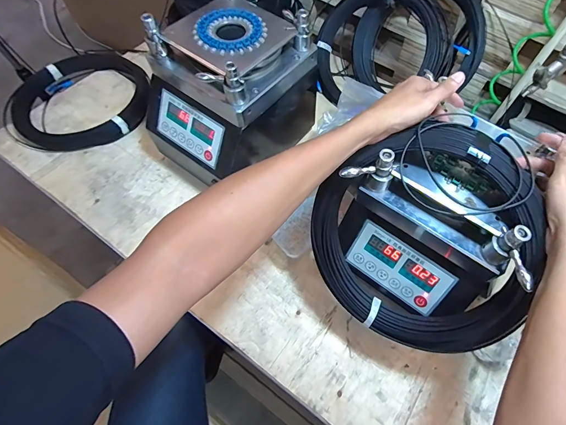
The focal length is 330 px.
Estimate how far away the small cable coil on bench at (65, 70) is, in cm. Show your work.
Edges: (10, 118), (149, 87)
Actual size ~ 33.7 cm
Size in the image = sqrt((149 - 10)**2 + (118 - 87)**2) = 142 px
Depth = focal length * actual size / size in the image = 330 * 33.7 / 142 = 78.3 cm
